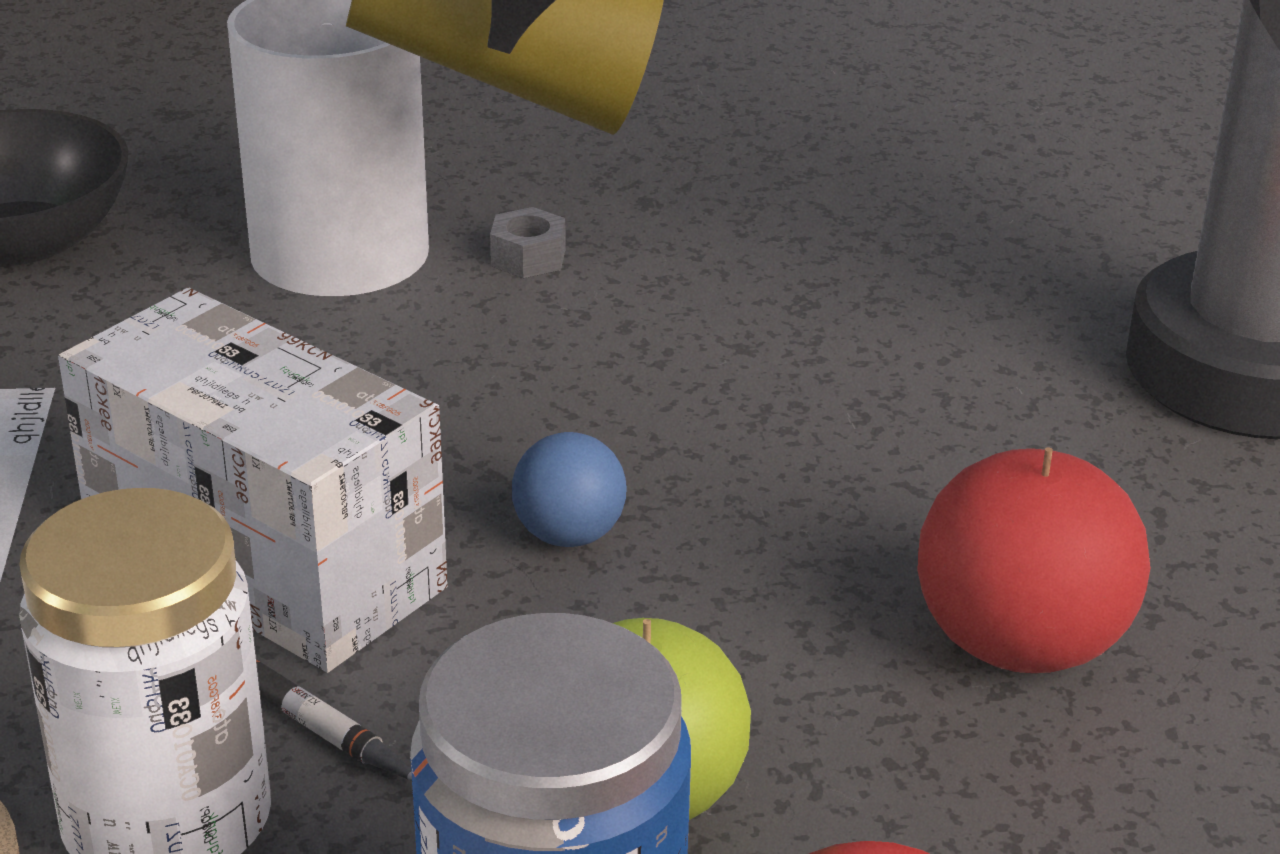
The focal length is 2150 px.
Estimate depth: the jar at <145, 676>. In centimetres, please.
60.9 cm

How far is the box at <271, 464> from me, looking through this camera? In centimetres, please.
70.9 cm

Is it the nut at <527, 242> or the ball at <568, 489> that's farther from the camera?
the nut

